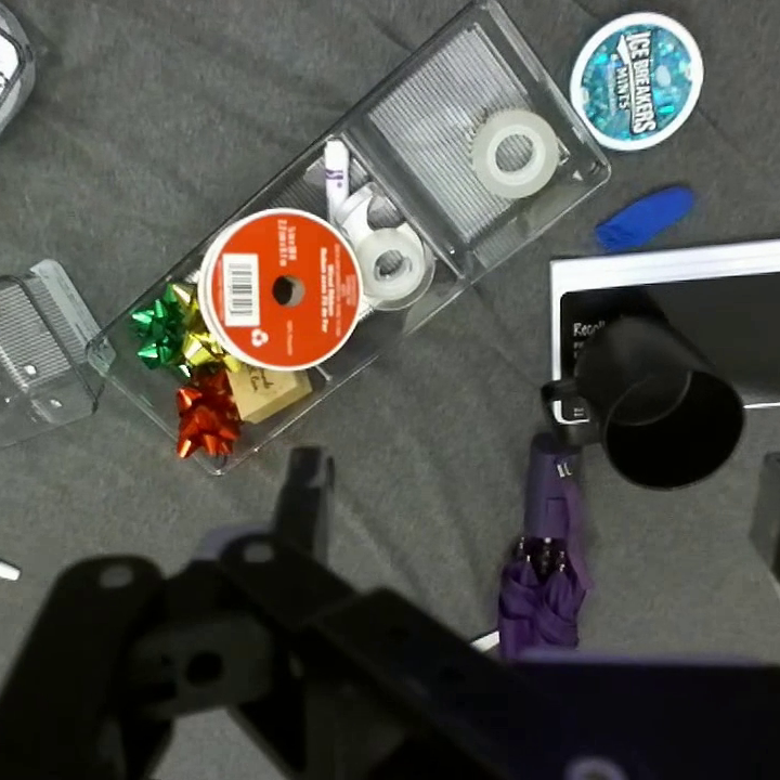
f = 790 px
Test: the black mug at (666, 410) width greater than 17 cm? no
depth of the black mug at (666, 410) 52.5 cm
